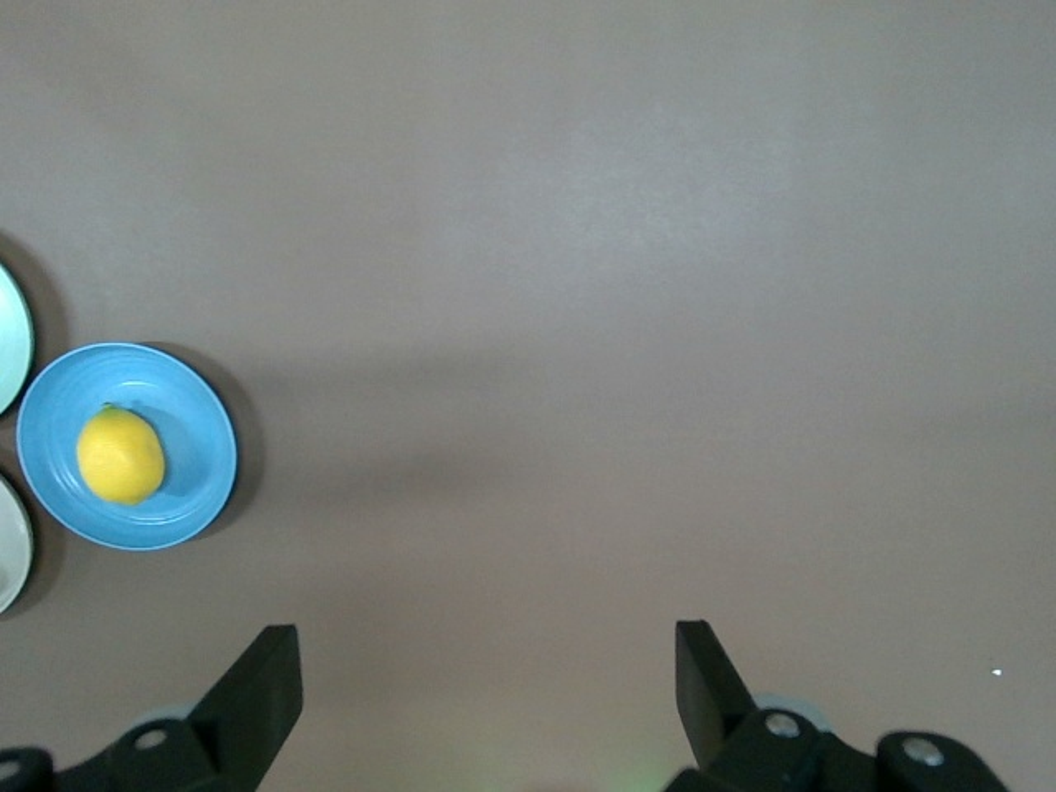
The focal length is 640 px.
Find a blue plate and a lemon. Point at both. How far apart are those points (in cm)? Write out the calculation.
Blue plate: pixel (144, 380), depth ≈ 58.3 cm
Lemon: pixel (119, 446), depth ≈ 54.7 cm
Offset across the image ≈ 5.8 cm
Depth offset = 58.3 - 54.7 = 3.6 cm
Total distance = sqrt(offset across the image^2 + depth offset^2) = sqrt(5.8^2 + 3.6^2) = 6.8 cm
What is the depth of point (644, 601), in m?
0.643
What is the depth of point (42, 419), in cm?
57.8
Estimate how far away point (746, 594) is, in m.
0.643
